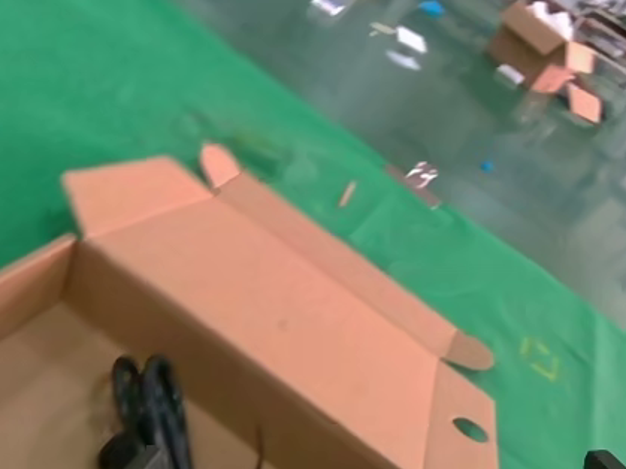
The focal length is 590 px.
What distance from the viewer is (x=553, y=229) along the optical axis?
2.800 meters

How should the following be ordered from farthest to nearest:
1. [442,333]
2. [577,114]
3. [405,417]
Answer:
[577,114] → [442,333] → [405,417]

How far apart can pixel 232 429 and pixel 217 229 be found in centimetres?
15.2

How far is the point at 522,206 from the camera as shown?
281.5cm

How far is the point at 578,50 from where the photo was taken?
12.522ft

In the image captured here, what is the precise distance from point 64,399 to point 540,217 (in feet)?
9.199

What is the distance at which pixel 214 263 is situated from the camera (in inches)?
15.50

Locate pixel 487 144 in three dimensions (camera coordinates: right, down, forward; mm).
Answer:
(965, -499, 3175)

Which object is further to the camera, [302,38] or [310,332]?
[302,38]

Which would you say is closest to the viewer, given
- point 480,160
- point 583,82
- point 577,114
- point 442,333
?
point 442,333

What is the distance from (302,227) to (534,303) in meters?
0.265

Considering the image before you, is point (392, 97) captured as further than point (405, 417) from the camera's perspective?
Yes

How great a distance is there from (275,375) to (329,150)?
0.356 meters

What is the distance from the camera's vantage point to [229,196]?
1.640 ft

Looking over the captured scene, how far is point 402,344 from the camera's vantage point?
0.453m

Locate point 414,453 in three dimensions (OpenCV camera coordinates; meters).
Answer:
(0.058, 0.124, 0.334)

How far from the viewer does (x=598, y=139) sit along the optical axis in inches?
163.52

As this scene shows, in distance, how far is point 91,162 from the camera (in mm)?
461

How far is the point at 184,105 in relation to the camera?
0.574 m

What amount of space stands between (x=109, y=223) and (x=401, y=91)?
2937 mm

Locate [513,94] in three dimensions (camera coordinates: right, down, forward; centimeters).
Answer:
(140.1, -97.8, 400.0)

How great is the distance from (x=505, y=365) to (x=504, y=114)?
3.419 metres

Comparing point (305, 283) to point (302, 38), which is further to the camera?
point (302, 38)
